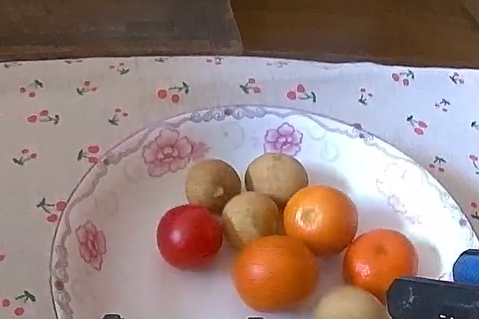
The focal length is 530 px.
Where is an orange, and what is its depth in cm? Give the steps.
Location: (275, 272)
Endpoints: (234, 288), (315, 259)
Apparent size = sqrt((315 - 234)^2 + (288 - 259)^2) = 86 px
True size: about 3.5 cm
Distance = focal length * true size / apparent size = 530 * 3.5 / 86 = 21.6 cm
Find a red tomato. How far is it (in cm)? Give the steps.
Location: (190, 236)
Endpoints: (156, 237), (223, 237)
Apparent size = 223 - 156 = 67 px
True size: about 2.8 cm
Distance = focal length * true size / apparent size = 530 * 2.8 / 67 = 22.1 cm
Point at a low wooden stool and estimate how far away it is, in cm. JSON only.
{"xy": [55, 11], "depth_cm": 38.1}
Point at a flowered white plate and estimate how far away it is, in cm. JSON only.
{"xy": [76, 239], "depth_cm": 21.1}
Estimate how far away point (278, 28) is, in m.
0.86
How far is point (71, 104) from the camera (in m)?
0.31
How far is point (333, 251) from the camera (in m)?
0.22
